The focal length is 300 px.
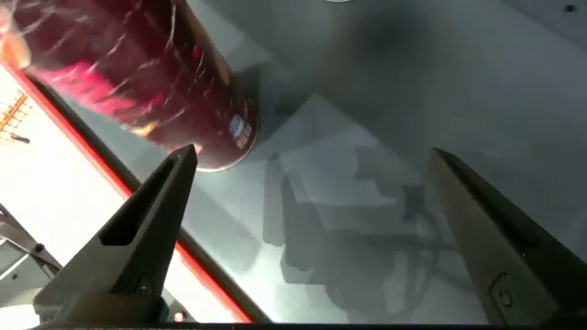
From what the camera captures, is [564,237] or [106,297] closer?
[106,297]

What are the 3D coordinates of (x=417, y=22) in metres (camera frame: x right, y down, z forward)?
(0.104, -0.118, 0.249)

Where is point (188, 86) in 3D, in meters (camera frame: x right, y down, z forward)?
(-0.046, -0.035, 0.134)

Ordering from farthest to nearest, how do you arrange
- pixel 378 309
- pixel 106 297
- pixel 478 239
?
1. pixel 378 309
2. pixel 478 239
3. pixel 106 297

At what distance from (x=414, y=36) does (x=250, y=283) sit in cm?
23.1

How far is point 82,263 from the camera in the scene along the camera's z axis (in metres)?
0.070

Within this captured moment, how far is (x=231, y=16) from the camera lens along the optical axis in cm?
26.5

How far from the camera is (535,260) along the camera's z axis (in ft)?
0.237

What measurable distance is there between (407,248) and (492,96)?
135 millimetres

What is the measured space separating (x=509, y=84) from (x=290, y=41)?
176 mm

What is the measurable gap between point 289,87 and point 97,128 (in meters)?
0.161

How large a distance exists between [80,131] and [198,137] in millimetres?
134

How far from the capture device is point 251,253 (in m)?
0.211

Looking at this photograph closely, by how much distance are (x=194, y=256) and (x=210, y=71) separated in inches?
5.27

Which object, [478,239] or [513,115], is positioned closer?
[478,239]

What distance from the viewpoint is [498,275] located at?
0.081m

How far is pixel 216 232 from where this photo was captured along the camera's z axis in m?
0.217

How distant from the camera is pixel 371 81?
239 millimetres

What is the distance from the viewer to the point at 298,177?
22.3cm

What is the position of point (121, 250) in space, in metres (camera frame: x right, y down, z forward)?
(-0.042, 0.021, 0.073)

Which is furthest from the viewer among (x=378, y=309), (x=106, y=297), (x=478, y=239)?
(x=378, y=309)

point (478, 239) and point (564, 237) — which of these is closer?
point (478, 239)

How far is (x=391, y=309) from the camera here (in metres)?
0.196
